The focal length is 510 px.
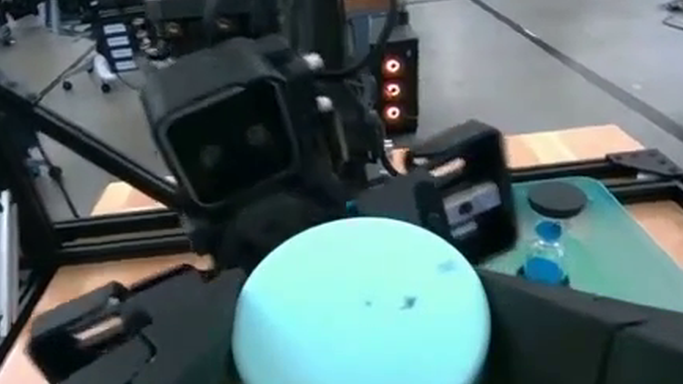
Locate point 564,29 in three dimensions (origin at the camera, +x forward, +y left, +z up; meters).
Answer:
(3.772, -1.576, 1.156)

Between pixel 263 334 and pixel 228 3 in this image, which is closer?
pixel 263 334

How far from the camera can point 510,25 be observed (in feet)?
12.973

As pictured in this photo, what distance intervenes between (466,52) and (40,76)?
301.3cm

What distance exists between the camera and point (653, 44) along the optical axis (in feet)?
11.023

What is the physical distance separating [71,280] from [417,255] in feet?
1.886

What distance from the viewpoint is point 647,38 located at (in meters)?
3.451

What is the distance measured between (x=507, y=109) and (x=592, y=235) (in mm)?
2373

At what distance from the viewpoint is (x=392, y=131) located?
2.604 m

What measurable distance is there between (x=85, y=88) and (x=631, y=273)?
364.8cm

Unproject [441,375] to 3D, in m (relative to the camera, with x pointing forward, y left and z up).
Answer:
(0.079, -0.015, -0.028)

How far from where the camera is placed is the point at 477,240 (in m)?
0.209

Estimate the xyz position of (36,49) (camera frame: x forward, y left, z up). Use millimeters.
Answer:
(3878, 2400, 1123)

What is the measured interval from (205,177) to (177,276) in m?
0.037

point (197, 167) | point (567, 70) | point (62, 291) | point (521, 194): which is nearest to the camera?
point (197, 167)

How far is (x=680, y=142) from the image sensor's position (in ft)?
7.669

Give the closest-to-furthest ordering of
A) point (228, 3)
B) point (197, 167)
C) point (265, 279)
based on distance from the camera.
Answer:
1. point (265, 279)
2. point (197, 167)
3. point (228, 3)

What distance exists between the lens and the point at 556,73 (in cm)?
312.2

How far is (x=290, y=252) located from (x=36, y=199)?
0.561 metres

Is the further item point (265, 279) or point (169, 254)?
point (169, 254)

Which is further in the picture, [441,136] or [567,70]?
[567,70]

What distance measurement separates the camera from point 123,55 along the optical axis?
5.898ft

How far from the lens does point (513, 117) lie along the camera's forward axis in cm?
269.5
